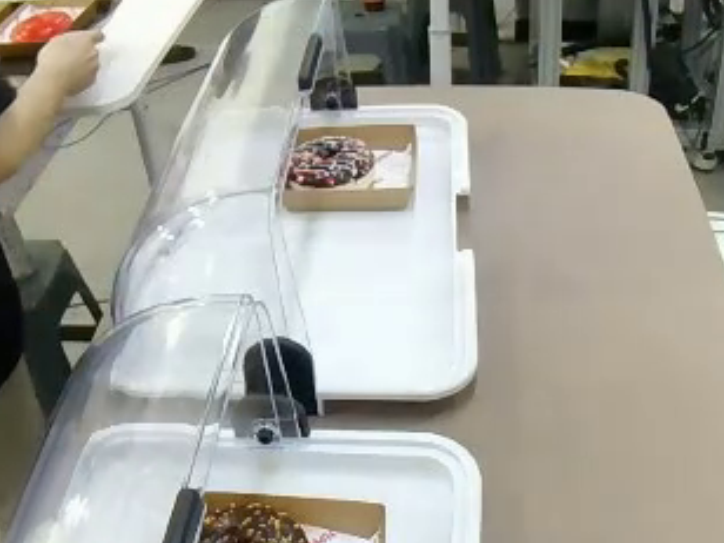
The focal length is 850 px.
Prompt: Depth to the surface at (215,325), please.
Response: 565 mm.

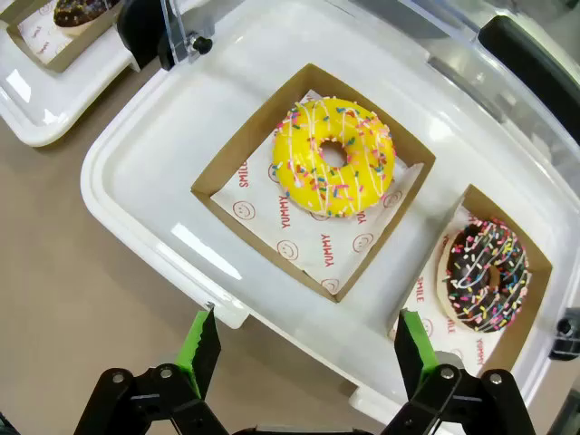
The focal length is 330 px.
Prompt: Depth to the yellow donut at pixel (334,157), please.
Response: 254 mm.

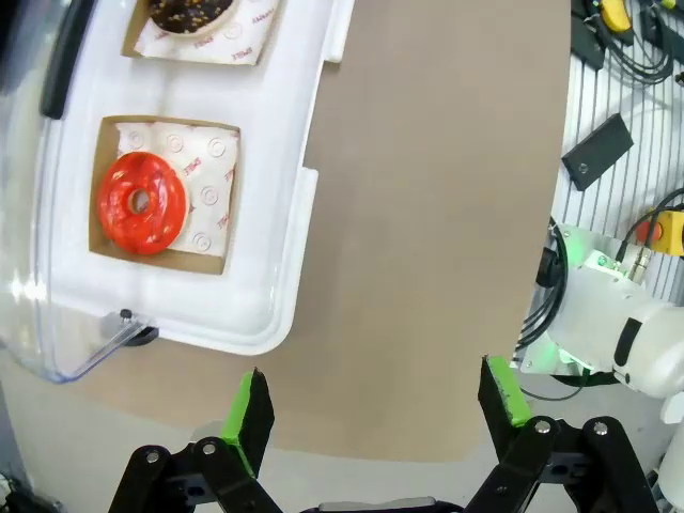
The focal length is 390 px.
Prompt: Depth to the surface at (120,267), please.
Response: 340 mm.

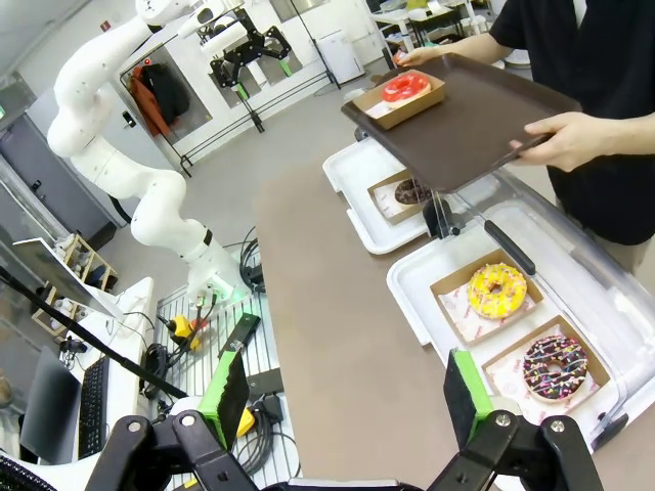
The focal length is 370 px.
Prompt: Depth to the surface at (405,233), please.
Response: 720 mm.

